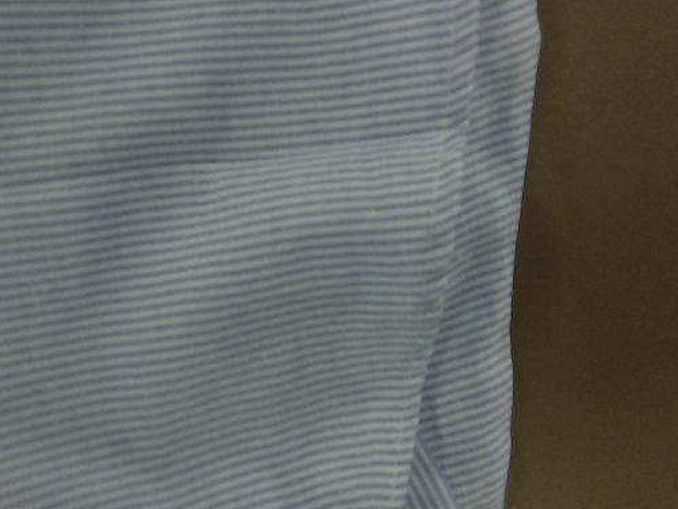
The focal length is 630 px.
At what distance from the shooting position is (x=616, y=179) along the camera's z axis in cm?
16.3

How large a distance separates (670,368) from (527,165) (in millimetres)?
67

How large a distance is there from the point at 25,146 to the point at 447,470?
0.440 ft

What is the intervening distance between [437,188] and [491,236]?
20 mm

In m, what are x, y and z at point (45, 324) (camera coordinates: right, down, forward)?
(-0.070, 0.017, 0.147)

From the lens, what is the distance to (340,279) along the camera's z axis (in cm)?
15.8

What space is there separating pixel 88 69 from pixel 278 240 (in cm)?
6.2

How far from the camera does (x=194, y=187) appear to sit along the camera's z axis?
0.158 m

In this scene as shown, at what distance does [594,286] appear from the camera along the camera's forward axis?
0.547 ft

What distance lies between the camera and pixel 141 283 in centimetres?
15.3

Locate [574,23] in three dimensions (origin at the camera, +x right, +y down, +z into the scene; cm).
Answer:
(5.9, -5.8, 15.8)

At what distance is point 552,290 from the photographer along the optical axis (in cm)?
16.7

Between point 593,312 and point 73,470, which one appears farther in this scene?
point 593,312

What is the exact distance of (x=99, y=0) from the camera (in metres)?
0.148

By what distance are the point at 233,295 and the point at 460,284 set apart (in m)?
0.060

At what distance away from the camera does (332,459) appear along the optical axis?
0.158 m

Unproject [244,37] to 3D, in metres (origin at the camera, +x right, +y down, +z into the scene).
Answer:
(-0.024, -0.054, 0.155)

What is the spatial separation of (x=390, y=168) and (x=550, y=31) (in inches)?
2.09

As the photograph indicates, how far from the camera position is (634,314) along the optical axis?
16.8 centimetres
